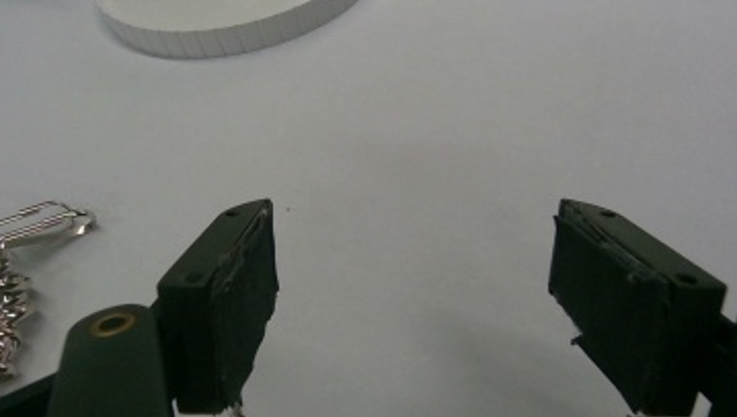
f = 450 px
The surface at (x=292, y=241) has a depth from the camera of 160 millimeters.
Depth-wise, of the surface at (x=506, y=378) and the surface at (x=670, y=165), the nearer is the surface at (x=506, y=378).
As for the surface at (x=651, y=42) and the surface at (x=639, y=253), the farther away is the surface at (x=651, y=42).
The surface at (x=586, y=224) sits 86 millimeters from the camera.
